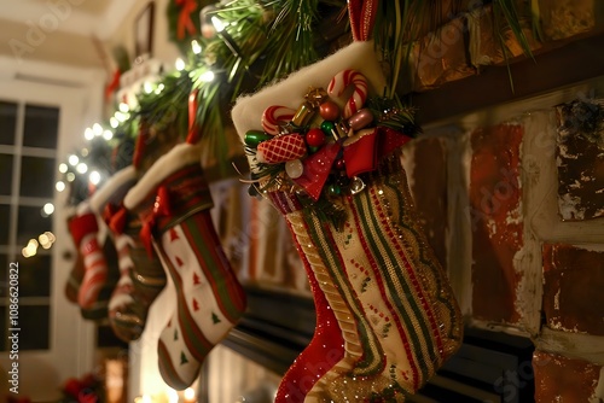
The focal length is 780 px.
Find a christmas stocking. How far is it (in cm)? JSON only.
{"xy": [187, 262], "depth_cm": 128.5}
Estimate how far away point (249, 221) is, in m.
1.643
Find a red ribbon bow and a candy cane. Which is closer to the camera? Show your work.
Red ribbon bow: pixel (154, 217), depth: about 128.3 cm
Candy cane: pixel (356, 92), depth: about 90.8 cm
Depths: 90.8 < 128.3
Answer: candy cane
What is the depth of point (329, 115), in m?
0.914
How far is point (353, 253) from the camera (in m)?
0.937
